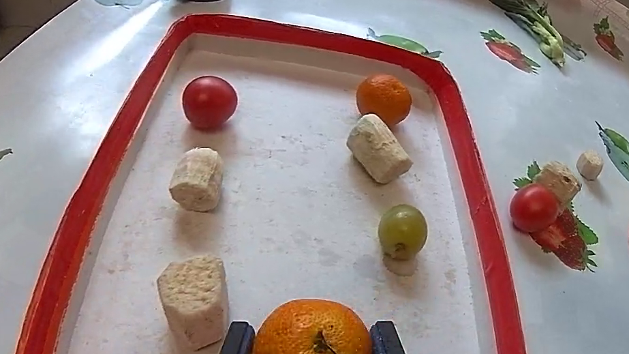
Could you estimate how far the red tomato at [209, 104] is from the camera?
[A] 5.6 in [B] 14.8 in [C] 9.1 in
C
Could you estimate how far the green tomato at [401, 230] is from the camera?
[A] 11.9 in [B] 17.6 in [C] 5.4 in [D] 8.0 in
D
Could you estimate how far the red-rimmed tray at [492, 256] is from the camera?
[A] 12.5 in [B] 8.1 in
B
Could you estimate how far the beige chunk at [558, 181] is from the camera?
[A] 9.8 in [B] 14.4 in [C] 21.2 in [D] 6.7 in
A
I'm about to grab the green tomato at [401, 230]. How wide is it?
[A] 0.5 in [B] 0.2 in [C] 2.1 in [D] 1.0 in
D
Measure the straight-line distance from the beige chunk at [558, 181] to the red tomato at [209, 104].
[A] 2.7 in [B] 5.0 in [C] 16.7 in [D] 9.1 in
D
